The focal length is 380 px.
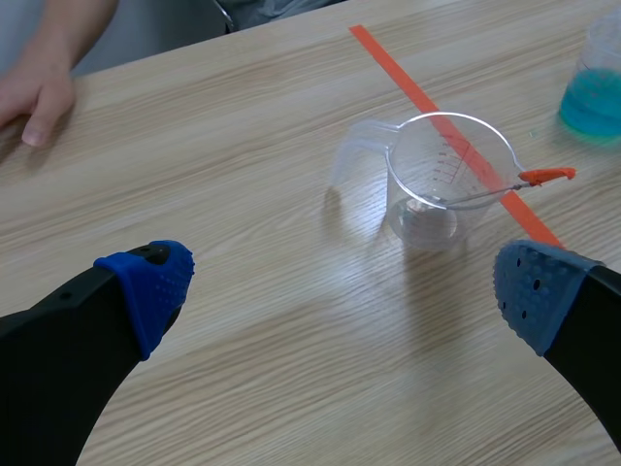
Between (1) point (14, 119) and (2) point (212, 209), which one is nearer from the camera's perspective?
(2) point (212, 209)

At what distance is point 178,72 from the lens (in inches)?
18.52

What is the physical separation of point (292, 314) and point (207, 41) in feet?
1.297

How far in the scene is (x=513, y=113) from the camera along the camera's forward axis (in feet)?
1.367

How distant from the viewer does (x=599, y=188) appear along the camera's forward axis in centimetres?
36.2

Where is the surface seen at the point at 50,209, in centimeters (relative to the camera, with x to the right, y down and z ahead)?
(-25.8, -3.1, 37.1)

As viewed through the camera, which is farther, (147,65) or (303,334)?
(147,65)

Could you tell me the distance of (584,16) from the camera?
1.640ft

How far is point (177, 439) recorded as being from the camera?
0.267 m

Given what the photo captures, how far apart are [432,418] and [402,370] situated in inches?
1.50

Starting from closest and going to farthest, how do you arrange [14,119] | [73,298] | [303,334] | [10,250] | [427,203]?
[73,298] → [427,203] → [303,334] → [10,250] → [14,119]

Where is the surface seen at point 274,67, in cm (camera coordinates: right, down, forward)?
(-4.9, -21.4, 46.9)

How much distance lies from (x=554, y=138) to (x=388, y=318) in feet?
0.893

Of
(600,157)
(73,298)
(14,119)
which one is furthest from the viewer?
(14,119)

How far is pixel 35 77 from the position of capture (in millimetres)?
425

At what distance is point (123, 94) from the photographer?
45.2cm

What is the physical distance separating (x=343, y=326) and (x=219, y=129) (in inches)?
10.06

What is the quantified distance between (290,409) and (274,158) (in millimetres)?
240

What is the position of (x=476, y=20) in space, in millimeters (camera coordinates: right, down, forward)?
(218, -294, 504)

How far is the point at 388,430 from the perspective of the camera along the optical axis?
0.872ft

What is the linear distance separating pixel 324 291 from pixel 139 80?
359mm

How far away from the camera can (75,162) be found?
400 millimetres
